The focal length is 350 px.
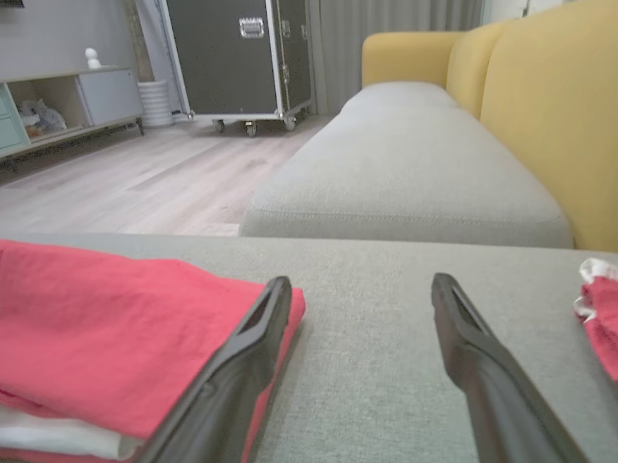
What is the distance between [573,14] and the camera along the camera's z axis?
65.3 centimetres

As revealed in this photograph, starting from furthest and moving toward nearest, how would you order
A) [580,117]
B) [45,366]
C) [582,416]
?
[580,117] > [45,366] > [582,416]

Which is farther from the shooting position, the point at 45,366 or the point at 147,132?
the point at 147,132

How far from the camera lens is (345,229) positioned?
1.790ft

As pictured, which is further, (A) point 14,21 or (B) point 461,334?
(A) point 14,21

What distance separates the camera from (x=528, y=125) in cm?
79.4

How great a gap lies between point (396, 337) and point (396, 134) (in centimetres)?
73.1

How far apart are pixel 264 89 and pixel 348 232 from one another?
86.59 inches

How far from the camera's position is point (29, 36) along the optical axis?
2.410 metres

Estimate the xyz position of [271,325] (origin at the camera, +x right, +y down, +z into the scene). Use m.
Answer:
(-0.010, 0.025, 0.093)

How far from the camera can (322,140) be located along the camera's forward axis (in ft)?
2.921

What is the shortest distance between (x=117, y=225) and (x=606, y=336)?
1498 mm

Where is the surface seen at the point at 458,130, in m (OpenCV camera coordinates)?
(0.408, -0.277, 0.924)

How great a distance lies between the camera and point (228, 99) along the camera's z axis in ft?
8.469

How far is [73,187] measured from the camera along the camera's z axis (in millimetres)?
1845

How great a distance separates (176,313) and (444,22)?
3.553 meters

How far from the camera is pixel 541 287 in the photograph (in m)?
0.274
